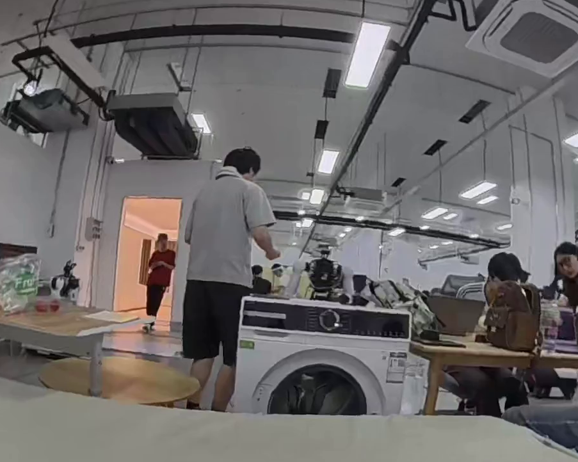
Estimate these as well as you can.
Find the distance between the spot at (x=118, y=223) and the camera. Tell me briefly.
About 607 cm.

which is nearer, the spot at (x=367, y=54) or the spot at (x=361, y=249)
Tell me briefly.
The spot at (x=367, y=54) is in front.

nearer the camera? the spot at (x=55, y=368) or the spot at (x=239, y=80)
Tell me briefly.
the spot at (x=55, y=368)

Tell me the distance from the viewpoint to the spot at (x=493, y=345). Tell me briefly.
The spot at (x=493, y=345) sits about 125 cm away.

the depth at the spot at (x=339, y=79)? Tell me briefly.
That's 697 cm.

